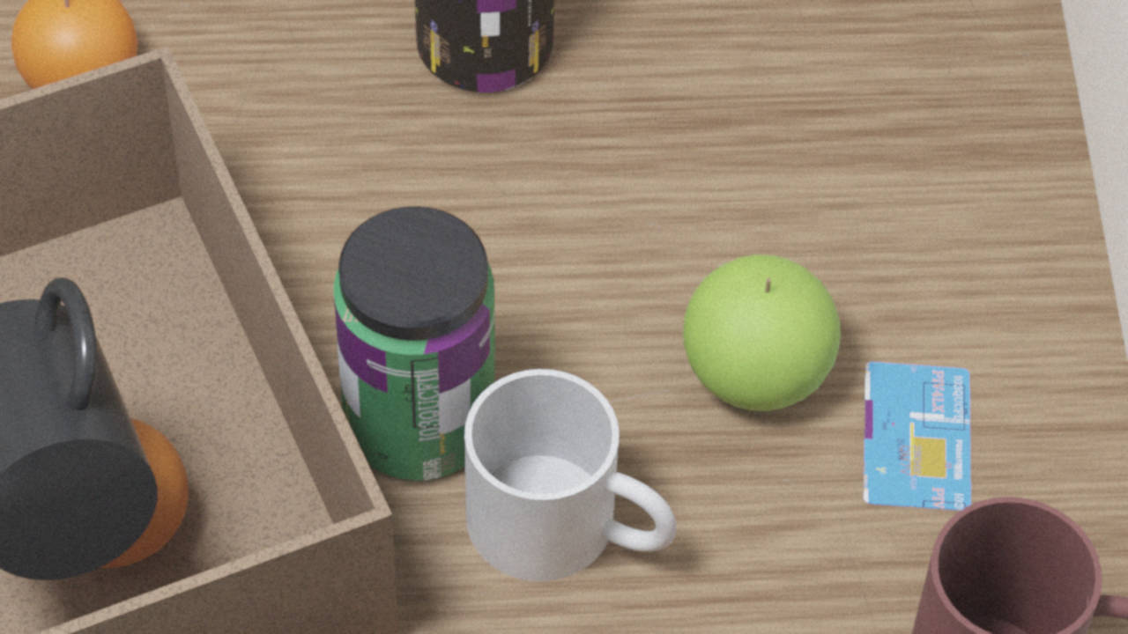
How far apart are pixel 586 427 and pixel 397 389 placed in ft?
0.334

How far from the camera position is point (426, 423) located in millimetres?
1421

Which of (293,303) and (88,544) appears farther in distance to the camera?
(293,303)

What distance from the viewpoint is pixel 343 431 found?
134.4 cm

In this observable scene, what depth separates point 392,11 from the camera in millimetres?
1646

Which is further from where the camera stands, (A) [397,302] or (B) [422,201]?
(B) [422,201]

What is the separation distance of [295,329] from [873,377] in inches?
12.56

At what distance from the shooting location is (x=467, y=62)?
1587 millimetres

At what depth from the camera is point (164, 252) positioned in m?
1.544

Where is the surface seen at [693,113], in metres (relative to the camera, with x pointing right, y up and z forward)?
(0.071, 0.113, 1.609)

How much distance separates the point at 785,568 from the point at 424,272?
0.789 feet

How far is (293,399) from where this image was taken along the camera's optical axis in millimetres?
1436

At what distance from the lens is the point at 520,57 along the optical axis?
1.590 metres

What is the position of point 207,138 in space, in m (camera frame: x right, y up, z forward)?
(-0.177, 0.088, 1.440)

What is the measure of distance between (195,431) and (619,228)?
0.838ft

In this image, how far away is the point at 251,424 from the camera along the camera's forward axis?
4.867 ft

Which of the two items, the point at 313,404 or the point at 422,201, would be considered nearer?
the point at 313,404
